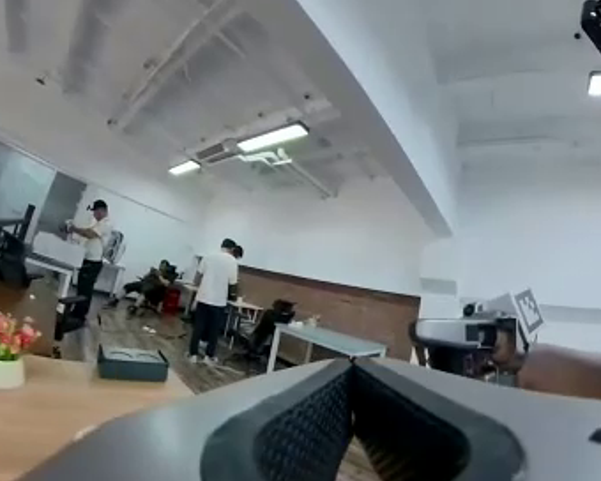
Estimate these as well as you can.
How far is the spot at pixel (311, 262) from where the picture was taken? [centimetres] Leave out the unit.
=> 419.9
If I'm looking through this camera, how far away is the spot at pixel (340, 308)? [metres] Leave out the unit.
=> 3.711
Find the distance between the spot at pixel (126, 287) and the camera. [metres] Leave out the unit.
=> 5.127
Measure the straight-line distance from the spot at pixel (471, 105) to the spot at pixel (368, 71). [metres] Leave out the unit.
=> 1.807
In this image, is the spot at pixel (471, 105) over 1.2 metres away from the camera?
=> Yes.
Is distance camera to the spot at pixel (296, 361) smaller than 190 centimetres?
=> No.
